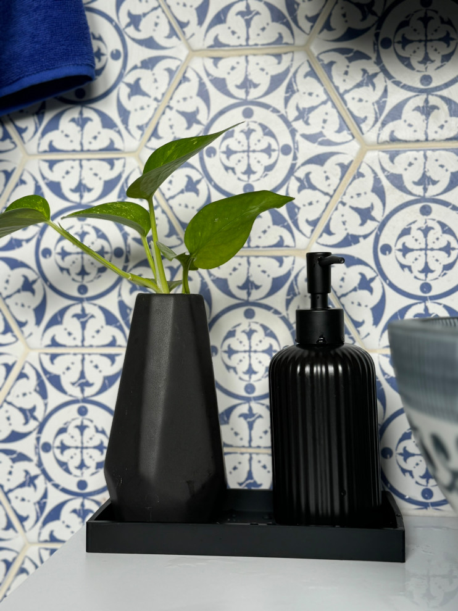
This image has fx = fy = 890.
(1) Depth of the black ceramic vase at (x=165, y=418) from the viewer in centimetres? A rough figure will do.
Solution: 63
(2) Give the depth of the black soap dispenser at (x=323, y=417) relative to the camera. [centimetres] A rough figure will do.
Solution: 63
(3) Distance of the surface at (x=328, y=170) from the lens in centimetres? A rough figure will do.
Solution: 73
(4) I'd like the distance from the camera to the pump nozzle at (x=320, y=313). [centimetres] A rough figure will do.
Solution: 64
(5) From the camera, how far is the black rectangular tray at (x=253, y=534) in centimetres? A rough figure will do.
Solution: 62
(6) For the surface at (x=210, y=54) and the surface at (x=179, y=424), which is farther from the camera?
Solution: surface at (x=210, y=54)
